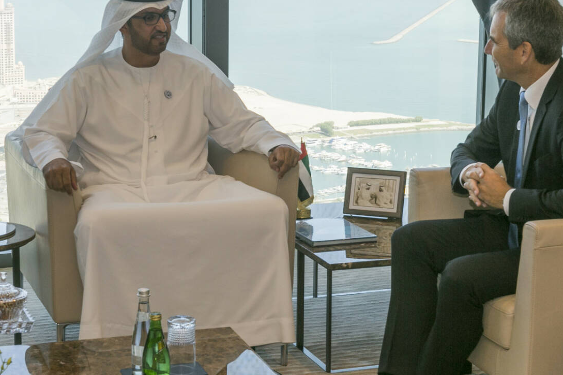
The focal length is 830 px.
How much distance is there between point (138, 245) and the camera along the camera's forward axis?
2.92 metres

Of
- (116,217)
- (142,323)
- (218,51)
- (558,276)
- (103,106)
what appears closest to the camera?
(142,323)

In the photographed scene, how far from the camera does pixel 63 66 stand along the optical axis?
4252mm

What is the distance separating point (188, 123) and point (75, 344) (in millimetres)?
1519

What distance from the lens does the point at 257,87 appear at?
4593 mm

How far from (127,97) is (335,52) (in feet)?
5.37

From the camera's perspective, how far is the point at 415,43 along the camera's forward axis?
195 inches

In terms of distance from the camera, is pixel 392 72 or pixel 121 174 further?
pixel 392 72

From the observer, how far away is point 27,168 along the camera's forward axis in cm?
322

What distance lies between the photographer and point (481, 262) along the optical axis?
2601 millimetres

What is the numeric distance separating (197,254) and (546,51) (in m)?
1.40

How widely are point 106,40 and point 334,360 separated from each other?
5.32 ft

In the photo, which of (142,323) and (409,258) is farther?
(409,258)

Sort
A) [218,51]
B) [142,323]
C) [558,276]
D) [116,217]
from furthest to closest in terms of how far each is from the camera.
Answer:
[218,51] > [116,217] > [558,276] > [142,323]

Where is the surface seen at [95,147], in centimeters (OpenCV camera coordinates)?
(-78, -17, 346)

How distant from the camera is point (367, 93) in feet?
16.0

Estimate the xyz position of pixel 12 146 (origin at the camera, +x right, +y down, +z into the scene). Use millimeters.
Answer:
(-1129, -170, 3473)

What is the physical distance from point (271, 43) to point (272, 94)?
284 millimetres

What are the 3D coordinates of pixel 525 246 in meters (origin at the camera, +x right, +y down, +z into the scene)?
(0.72, 0.17, 2.43)

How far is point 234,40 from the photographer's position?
4.48m

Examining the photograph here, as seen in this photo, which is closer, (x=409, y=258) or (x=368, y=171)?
(x=409, y=258)

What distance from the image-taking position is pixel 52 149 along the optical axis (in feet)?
10.1

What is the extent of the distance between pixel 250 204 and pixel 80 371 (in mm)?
1161
